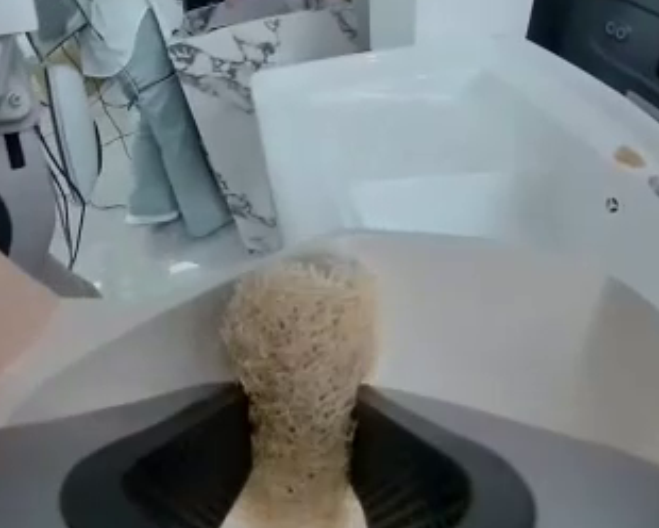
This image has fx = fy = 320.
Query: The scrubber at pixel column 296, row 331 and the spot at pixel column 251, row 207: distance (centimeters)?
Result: Just about 96.5 cm.
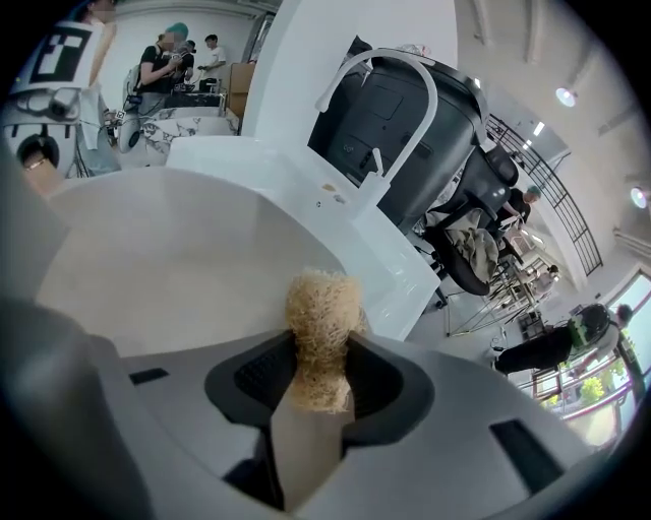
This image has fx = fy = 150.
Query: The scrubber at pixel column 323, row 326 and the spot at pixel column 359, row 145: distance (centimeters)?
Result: Just about 75.3 cm.
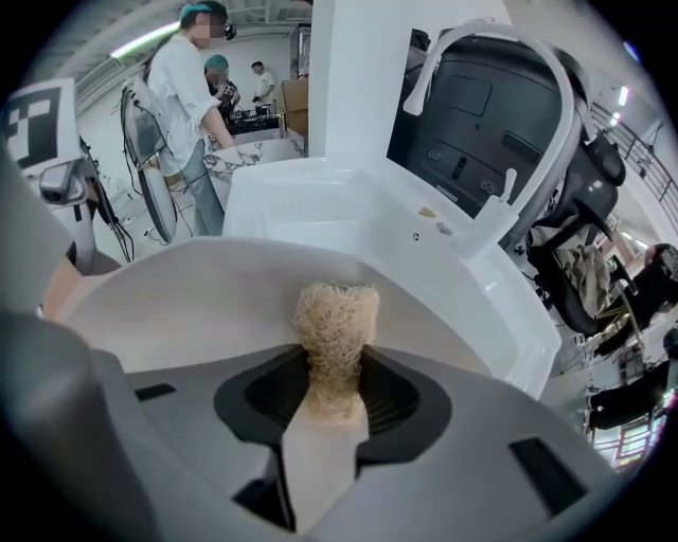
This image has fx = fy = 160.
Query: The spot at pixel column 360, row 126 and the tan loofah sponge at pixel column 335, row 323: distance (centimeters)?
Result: Just about 57.1 cm.
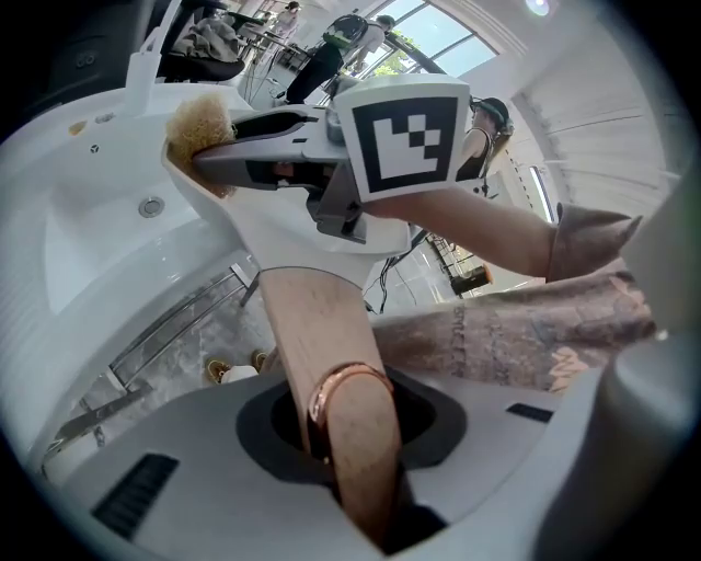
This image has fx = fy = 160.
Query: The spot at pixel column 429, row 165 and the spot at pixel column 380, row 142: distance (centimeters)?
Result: Just about 3.3 cm.
